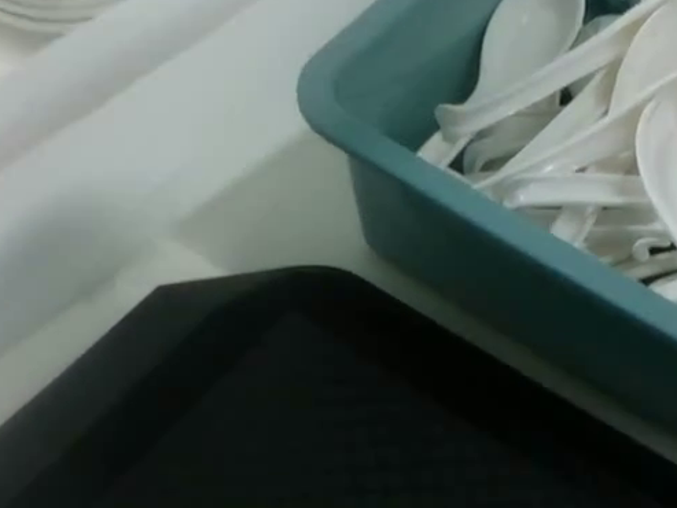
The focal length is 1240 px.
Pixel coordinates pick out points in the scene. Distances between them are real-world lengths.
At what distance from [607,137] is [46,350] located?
243 mm

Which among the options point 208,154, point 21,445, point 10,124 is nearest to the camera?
point 10,124

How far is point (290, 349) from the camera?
50.5 centimetres

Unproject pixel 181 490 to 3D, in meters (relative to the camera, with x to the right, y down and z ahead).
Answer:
(-0.058, 0.088, 0.455)

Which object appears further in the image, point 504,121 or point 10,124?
point 504,121

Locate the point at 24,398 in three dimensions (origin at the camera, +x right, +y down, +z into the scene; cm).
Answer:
(-12.3, 5.7, 48.2)

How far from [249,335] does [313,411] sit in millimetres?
43

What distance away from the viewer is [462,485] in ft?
1.541

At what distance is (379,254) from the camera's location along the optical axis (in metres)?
0.543

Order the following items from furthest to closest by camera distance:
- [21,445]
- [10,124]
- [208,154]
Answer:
1. [208,154]
2. [21,445]
3. [10,124]

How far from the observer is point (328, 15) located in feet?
1.752

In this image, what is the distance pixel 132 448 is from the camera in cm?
46.4

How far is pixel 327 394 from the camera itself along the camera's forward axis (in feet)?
1.613

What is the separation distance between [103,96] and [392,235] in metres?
0.152

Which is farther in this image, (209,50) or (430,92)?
(430,92)

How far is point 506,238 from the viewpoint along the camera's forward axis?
0.440 metres

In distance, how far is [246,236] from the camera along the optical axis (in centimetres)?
54.9

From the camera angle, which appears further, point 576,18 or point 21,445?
point 576,18

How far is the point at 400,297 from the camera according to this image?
0.531 metres

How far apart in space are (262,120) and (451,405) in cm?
15.4

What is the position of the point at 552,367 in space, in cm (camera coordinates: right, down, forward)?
(8.8, 4.7, 51.2)

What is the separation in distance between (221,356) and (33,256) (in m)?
0.084

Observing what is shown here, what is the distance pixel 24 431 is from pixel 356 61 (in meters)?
0.193
